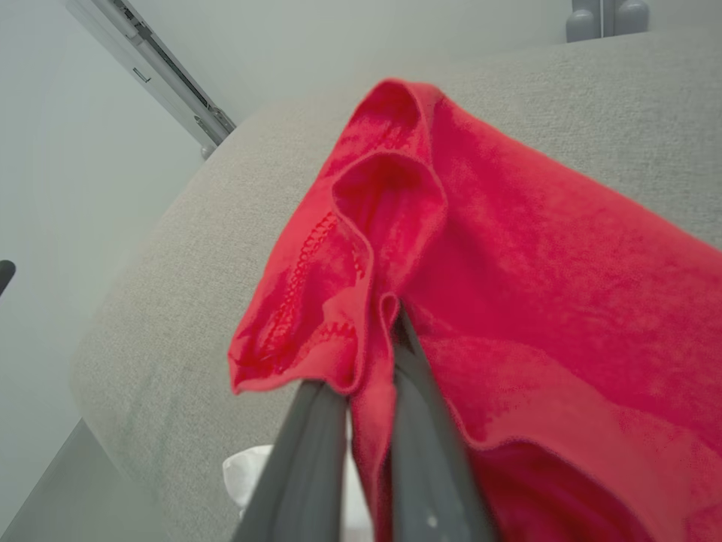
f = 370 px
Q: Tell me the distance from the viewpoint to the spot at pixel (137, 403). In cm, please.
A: 33.5
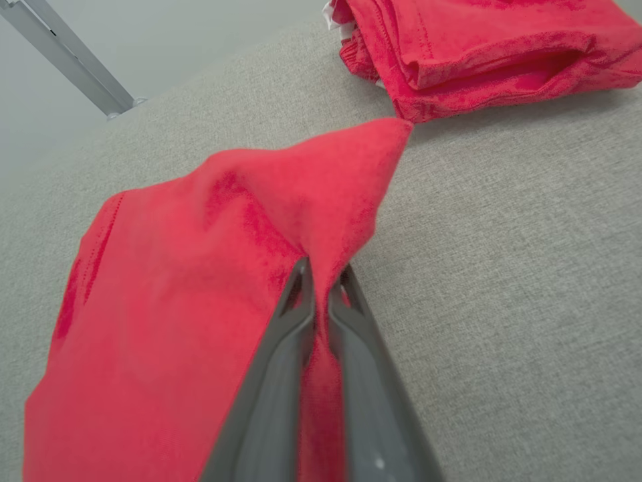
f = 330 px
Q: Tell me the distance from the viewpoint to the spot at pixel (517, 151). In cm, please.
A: 18.8
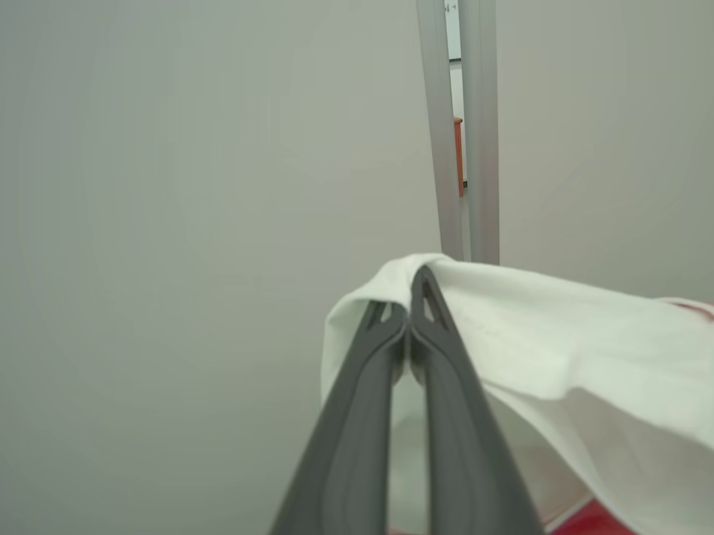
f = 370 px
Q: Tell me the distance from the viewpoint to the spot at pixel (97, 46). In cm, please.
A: 35.4
